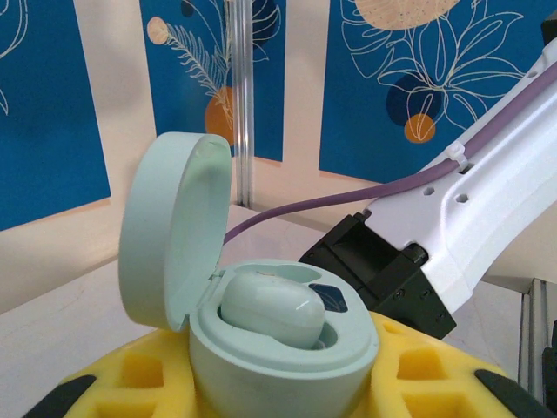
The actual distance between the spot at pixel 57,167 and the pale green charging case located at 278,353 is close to 66.5 cm.
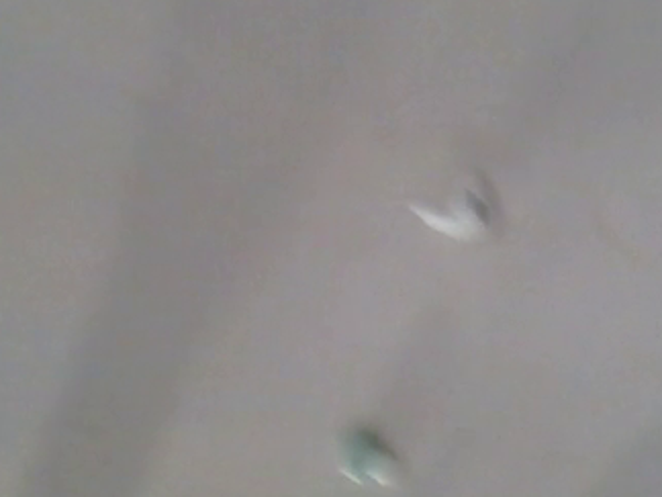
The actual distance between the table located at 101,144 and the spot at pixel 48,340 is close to 11.4 cm.
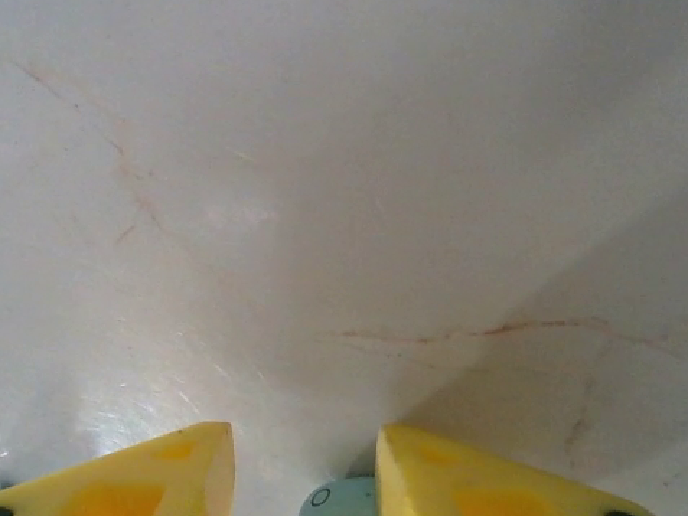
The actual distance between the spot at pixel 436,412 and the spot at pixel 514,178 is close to 4.2 cm.
